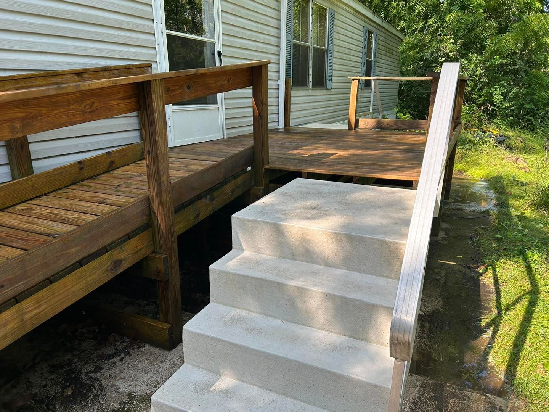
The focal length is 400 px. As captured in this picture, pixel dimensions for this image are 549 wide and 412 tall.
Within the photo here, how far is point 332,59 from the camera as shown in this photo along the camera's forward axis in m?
8.71

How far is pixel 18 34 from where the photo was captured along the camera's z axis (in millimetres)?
2879

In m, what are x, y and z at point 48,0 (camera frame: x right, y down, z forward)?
(-1.71, -1.55, 3.04)

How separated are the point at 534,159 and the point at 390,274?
6.95m

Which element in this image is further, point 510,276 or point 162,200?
point 510,276

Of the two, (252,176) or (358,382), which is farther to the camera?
(252,176)

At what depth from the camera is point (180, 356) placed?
256 centimetres

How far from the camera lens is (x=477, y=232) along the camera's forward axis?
479cm

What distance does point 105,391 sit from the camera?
2283 mm

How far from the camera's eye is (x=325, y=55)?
28.0ft

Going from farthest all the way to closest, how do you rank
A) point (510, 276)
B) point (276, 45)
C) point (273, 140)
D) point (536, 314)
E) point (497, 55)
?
point (497, 55) > point (276, 45) > point (273, 140) > point (510, 276) > point (536, 314)

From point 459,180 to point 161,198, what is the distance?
6.33 m

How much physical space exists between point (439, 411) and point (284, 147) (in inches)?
131

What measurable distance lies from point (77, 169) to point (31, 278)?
1.43 metres

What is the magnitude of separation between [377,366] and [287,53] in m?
6.03

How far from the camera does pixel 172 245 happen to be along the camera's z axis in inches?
101

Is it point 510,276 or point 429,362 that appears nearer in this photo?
point 429,362

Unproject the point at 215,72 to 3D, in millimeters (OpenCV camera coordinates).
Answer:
(-406, -919, 2773)

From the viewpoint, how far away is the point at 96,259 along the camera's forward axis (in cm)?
215

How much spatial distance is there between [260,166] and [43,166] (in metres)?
1.75

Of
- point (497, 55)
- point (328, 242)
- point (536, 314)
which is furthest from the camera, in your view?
point (497, 55)

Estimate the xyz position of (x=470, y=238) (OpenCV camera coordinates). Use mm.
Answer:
(2261, 371, 4637)

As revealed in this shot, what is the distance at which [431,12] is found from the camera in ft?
37.8
